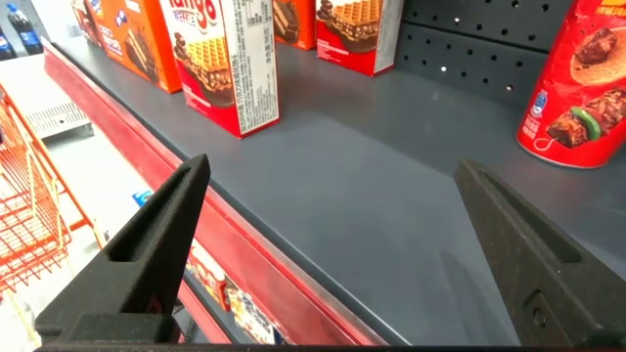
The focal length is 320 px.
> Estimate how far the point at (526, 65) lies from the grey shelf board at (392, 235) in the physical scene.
approximately 22.7 cm
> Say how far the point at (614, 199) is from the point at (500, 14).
approximately 18.4 cm
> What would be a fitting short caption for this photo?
Gripper reaching over a store shelf
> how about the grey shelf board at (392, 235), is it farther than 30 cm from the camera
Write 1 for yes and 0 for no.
0
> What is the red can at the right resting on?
The dark grey shelf
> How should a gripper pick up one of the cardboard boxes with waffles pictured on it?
Grip it gently by its sides so the cardboard doesn't get crushed.
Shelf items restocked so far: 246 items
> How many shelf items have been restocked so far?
246 items
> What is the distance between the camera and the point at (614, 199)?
approximately 20.7 cm
